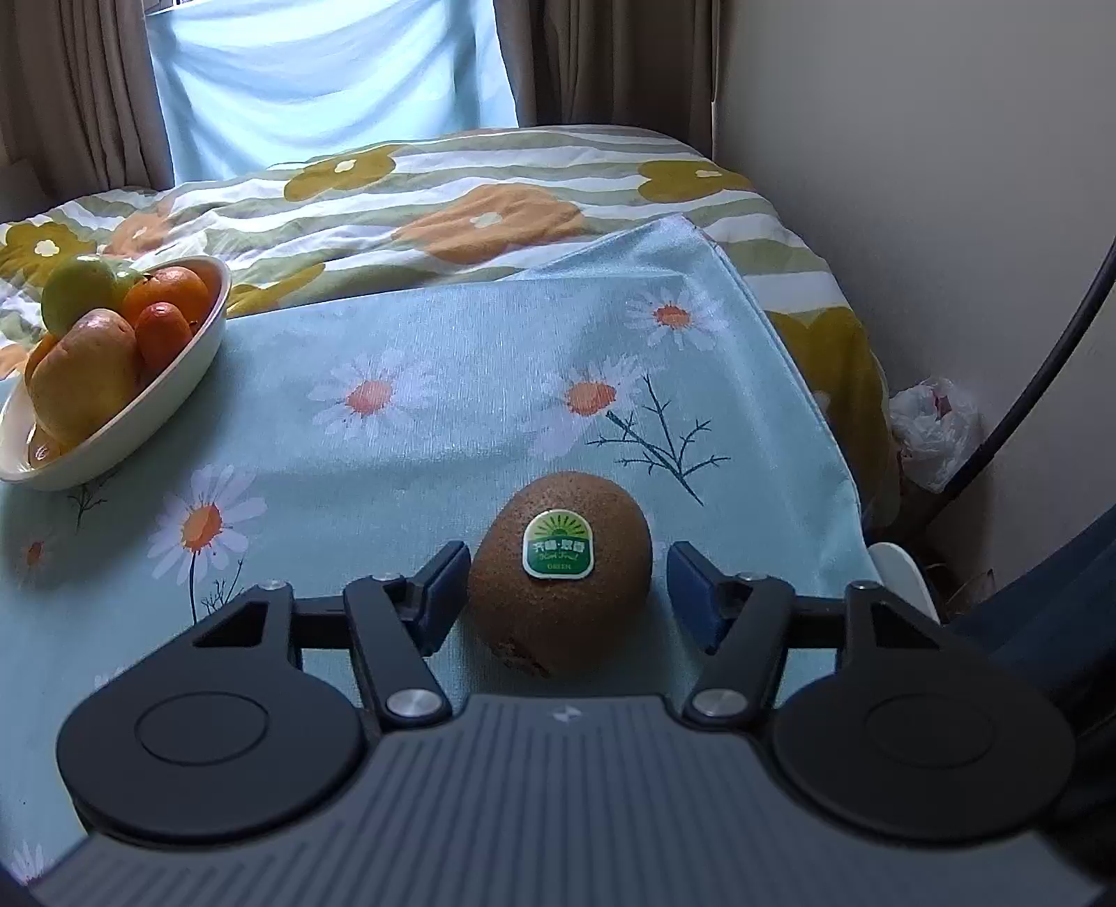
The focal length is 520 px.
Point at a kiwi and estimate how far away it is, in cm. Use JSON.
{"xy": [548, 628], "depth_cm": 11.2}
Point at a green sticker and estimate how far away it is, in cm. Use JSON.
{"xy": [559, 536], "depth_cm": 12.2}
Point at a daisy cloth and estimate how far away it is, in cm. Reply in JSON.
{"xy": [350, 436], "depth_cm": 21.1}
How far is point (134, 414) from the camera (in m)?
0.18
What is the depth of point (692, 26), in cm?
101.5
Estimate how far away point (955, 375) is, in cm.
57.2
